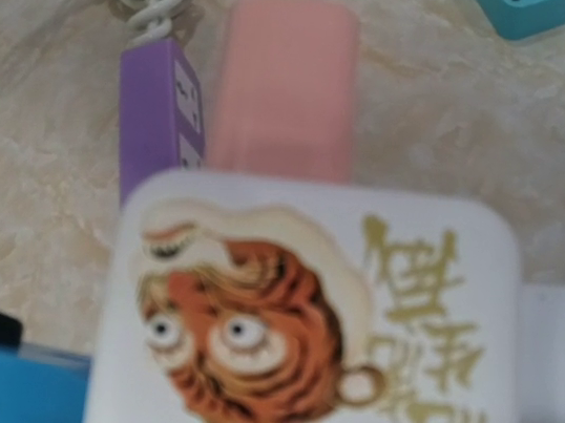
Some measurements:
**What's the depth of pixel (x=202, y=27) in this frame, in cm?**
The camera is 34.7cm from pixel (x=202, y=27).

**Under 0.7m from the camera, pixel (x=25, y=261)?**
yes

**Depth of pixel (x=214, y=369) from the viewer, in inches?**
Pixel (x=214, y=369) sits about 2.5in away.

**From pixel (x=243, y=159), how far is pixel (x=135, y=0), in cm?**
The distance is about 30.8cm.

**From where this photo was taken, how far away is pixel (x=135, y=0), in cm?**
It's about 34.8cm away.

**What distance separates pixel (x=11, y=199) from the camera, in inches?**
About 13.2in.

